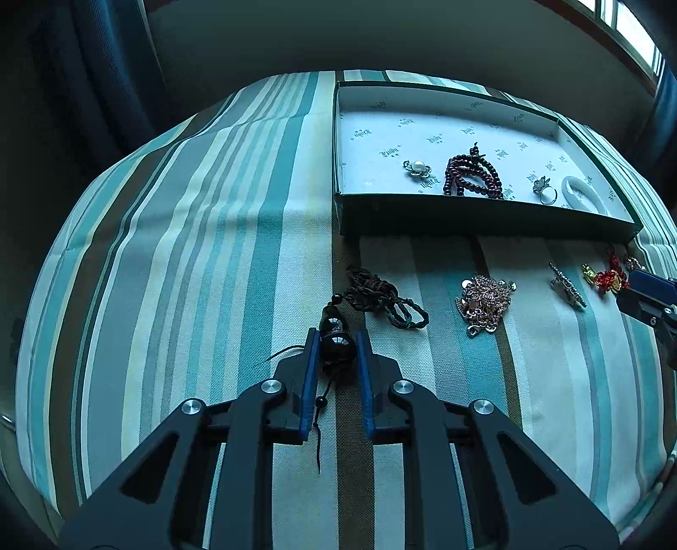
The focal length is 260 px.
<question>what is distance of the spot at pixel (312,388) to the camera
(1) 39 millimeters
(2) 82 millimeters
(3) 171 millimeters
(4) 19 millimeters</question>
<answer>2</answer>
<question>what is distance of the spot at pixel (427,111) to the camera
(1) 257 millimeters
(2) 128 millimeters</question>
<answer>1</answer>
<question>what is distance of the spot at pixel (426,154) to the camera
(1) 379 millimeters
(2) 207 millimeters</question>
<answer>2</answer>
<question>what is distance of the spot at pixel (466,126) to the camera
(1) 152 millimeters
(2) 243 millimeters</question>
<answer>2</answer>
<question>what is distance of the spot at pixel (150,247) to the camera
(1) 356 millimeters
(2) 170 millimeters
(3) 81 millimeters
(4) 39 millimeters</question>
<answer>2</answer>
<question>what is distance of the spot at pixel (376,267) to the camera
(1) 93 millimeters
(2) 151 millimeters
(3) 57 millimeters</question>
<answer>2</answer>
